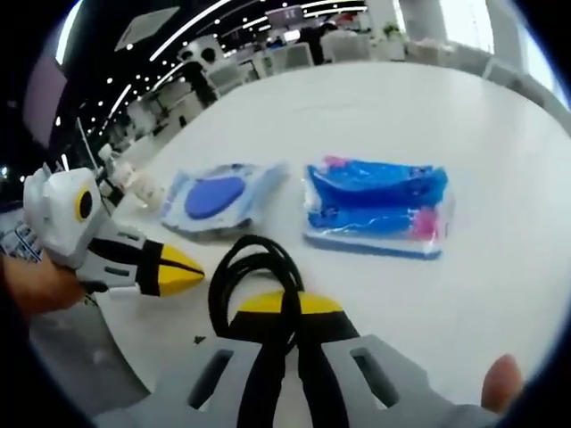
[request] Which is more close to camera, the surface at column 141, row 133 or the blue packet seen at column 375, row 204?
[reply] The blue packet seen at column 375, row 204.
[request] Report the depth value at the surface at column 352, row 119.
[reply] 29.2 centimeters.
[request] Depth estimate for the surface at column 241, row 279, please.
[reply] 16.8 centimeters.
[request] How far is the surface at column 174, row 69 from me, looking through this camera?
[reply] 311.3 centimeters.
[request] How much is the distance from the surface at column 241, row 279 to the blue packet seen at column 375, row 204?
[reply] 14.1 centimeters.
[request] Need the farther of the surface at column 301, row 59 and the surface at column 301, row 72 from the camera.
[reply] The surface at column 301, row 59.
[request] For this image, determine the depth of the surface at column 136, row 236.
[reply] 14.6 centimeters.
